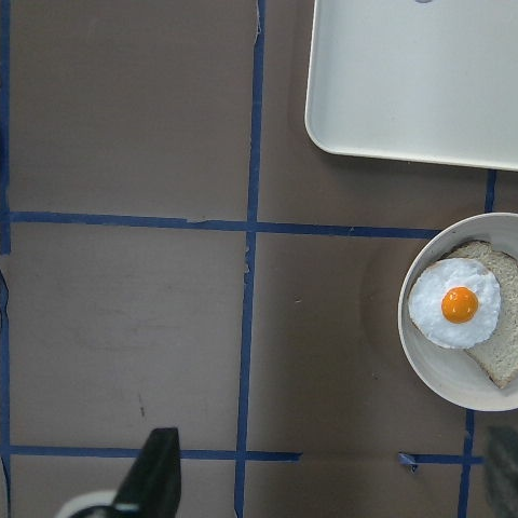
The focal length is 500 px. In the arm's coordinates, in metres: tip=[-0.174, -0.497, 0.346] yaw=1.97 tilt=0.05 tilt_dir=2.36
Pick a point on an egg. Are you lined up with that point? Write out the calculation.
Egg: at (454, 301)
Going straight down, the gripper lands at: (285, 287)
Error right in the picture ≈ 0.163 m
Error up in the picture ≈ -0.011 m
Picture right, in the arm's axes = (cos(yaw), sin(yaw)) = (cos(1.97), sin(1.97)) = (-0.389, 0.921)
Picture up, in the arm's axes = (-sin(yaw), cos(yaw)) = (-0.921, -0.389)
Move = error right × picture right + error up × picture up = 0.163 × (-0.389, 0.921) + (-0.011) × (-0.921, -0.389) = (-0.053, 0.154) m
Target = tip + move = (-0.174, -0.497) + (-0.053, 0.154) = (-0.227, -0.343) m
Distance to move = √((-0.053)² + 0.154²) = 0.163 m
Lined up (within 0.02 m)? 0.163 ≥ 0.02, so no
